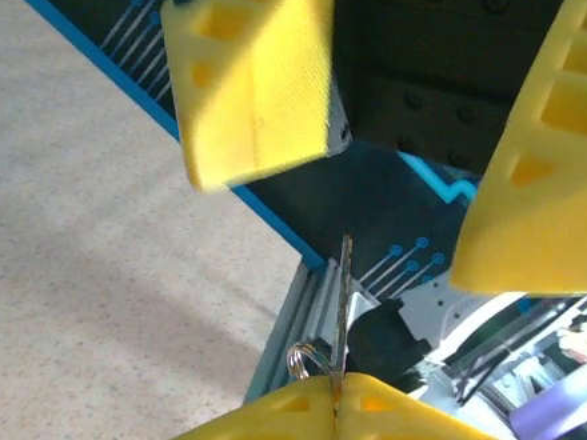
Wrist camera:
How far into the scene is the spot at (260,120), counting from the camera?
(a) 11.3 cm
(b) 2.4 cm
(c) 1.1 cm
(d) 5.2 cm
=> a
For my depth test, please say which of the spot at (159,438) and the spot at (10,424) is the farther object.
(a) the spot at (159,438)
(b) the spot at (10,424)
=> a
Depth of the spot at (143,78) minus depth of the spot at (302,439)?
(a) 635.8 cm
(b) 73.6 cm
(c) 309.9 cm
(d) 151.0 cm
=> b
how far the spot at (336,119) from the spot at (302,439)
(a) 5.8 cm
(b) 10.3 cm
=> b
Is the spot at (336,119) or is the spot at (88,91) the farther one from the camera?
(a) the spot at (88,91)
(b) the spot at (336,119)
=> a
